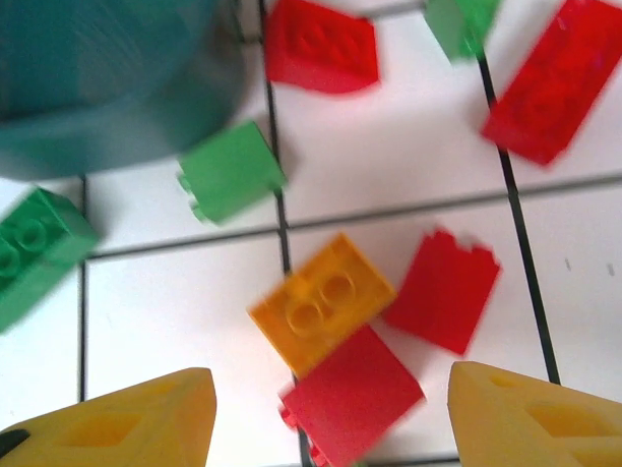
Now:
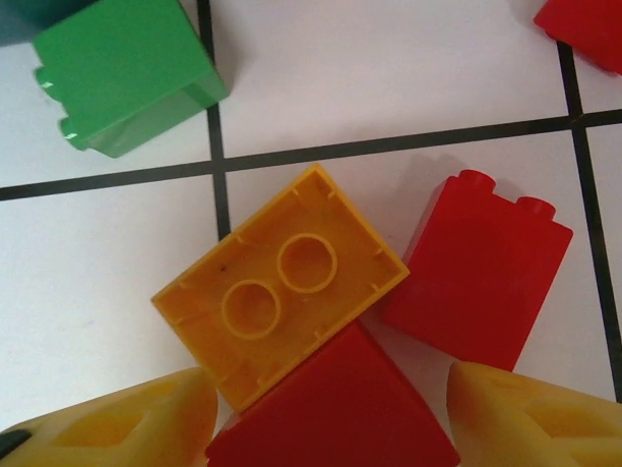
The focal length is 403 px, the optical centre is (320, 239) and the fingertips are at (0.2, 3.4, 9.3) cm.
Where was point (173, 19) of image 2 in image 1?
[257, 143]
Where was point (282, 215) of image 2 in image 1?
[322, 262]
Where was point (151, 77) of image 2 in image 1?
[245, 177]
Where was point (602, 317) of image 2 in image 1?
[535, 318]
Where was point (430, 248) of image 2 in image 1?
[414, 279]
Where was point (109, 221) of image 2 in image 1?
[219, 263]
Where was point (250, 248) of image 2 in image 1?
[304, 283]
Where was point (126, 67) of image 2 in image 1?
[229, 171]
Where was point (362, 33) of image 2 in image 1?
[372, 143]
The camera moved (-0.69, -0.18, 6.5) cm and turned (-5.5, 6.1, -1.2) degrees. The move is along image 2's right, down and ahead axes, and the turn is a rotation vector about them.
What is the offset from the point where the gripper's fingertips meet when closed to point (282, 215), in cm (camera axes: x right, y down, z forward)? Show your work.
In image 1: (322, 262)
Lens distortion: small
Corrected for the turn = (322, 262) rotated by (5.5, -6.1, 1.2) degrees = (279, 223)
Disparity in y = 223 - 215 = 8 px, too small to triangulate
Depth by eye: about 9.1 cm
Right of the camera = (x - centre x) * depth / focal length = (282 - 320) * 9.1 / 403 = -0.9 cm
Down from the camera = (y - centre y) * depth / focal length = (215 - 239) * 9.1 / 403 = -0.5 cm
From the fingertips = (right, down, depth) - fingertips = (-0.9, -0.5, 9.1) - (0.2, 3.4, 9.3) = (-1.1, -3.9, -0.2) cm
Would the fingertips close on that exact spot? no
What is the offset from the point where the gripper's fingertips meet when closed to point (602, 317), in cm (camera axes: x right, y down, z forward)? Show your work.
In image 1: (535, 318)
Lens distortion: small
Corrected for the turn = (535, 318) rotated by (5.5, -6.1, 1.2) degrees = (479, 279)
Disparity in x = 479 - 602 = -123 px
Pixels from centre = 479 - 320 = 159 px
Depth = (focal length * move right - pixels from centre * move ahead) / disparity = (403 * (-0.69) - 159 * 6.5) / (-123) = (-278.07 - 1033.5) / (-123) = -1311.57 / (-123) = 10.7 cm
Right of the camera = (x - centre x) * depth / focal length = (602 - 320) * 10.7 / 403 = 7.5 cm
Down from the camera = (y - centre y) * depth / focal length = (317 - 239) * 10.7 / 403 = 2.1 cm
From the fingertips = (right, down, depth) - fingertips = (7.5, 2.1, 10.7) - (0.2, 3.4, 9.3) = (7.3, -1.3, 1.4) cm
Would the fingertips close on that exact spot? no
